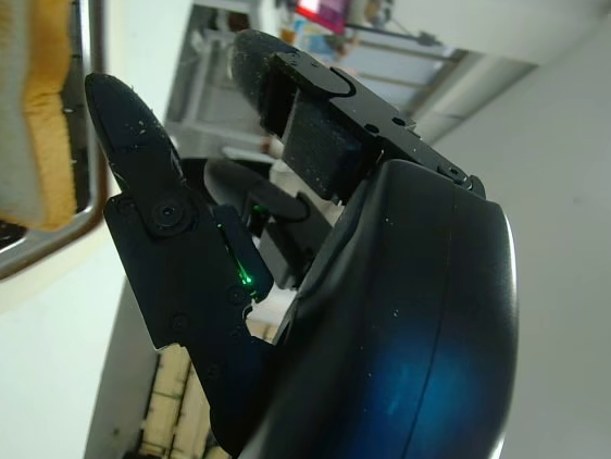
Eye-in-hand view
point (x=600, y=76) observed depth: 6.5 feet
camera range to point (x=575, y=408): 5.6 feet
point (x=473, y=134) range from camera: 10.8 feet
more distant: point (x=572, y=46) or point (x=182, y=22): Point (x=572, y=46)
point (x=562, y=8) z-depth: 6.7 feet
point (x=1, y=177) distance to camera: 0.4 feet
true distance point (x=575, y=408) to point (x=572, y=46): 7.4 feet
